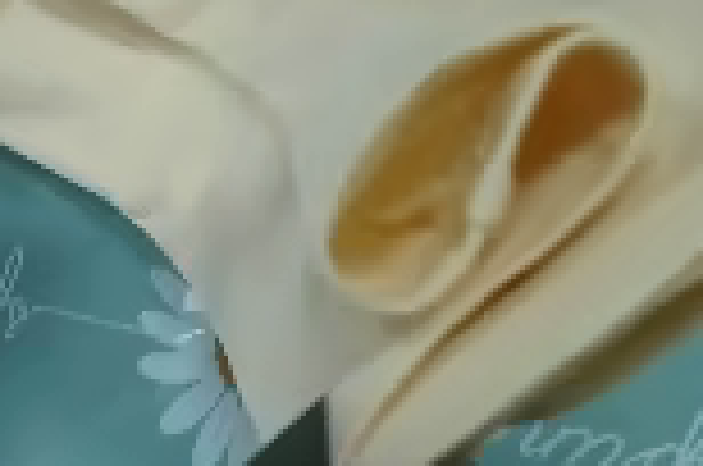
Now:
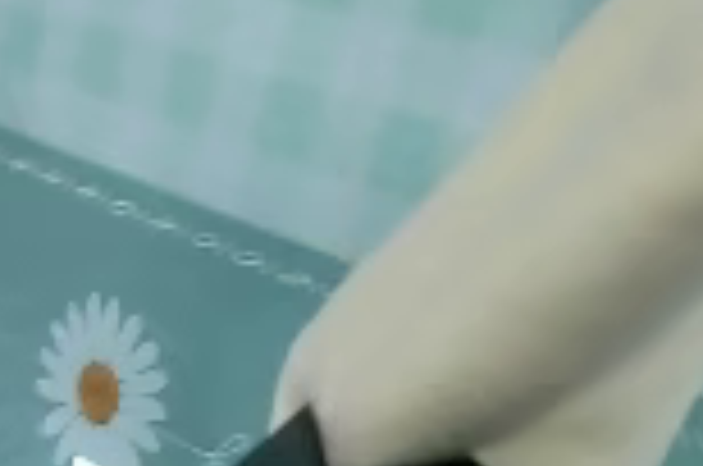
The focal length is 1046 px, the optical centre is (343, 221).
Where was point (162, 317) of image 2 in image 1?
out of view
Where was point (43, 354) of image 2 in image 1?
out of view
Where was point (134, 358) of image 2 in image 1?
out of view
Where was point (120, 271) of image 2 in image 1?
out of view
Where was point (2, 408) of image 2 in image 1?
out of view
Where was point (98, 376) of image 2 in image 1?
out of view
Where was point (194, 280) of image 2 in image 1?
out of view
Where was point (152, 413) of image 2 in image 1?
out of view
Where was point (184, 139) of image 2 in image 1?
out of view
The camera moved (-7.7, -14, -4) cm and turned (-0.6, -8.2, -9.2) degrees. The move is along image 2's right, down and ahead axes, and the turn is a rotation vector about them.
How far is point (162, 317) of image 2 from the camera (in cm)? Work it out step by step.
Same point in image 1: out of view, so can't triangulate
Estimated depth ≈ 62.4 cm
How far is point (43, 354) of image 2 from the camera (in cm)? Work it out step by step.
Same point in image 1: out of view, so can't triangulate
Estimated depth ≈ 69.2 cm
